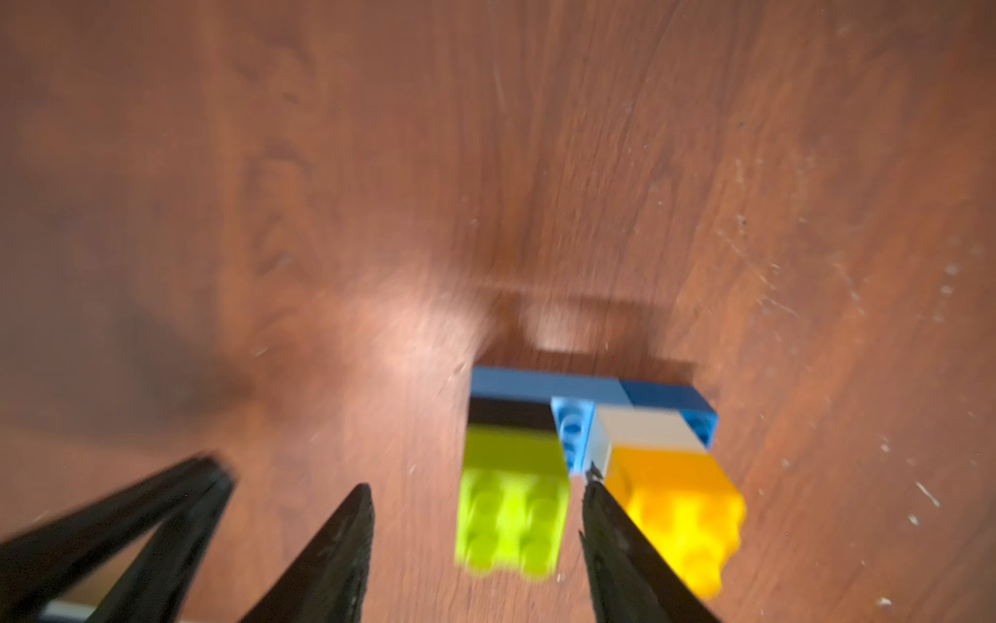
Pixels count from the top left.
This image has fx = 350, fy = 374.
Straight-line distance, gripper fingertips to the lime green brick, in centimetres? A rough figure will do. 1 centimetre
